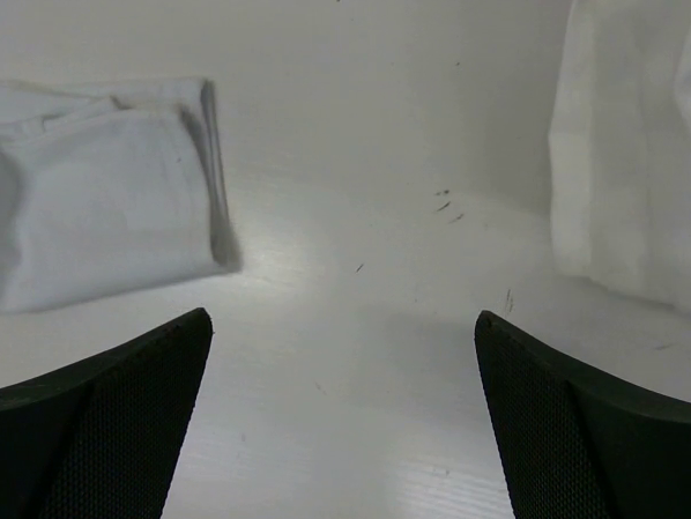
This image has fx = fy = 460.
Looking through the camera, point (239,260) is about 0.361 m away.
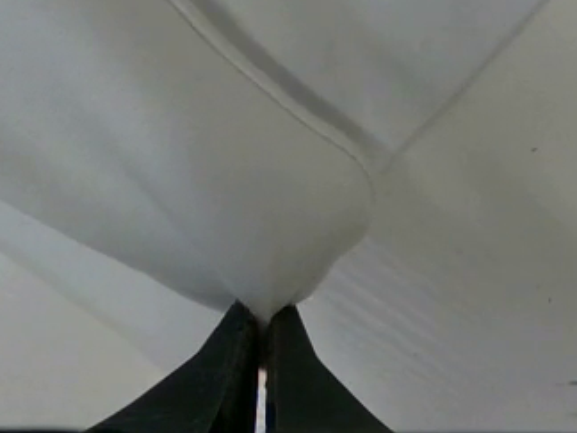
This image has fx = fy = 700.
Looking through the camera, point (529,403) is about 0.220 m away.
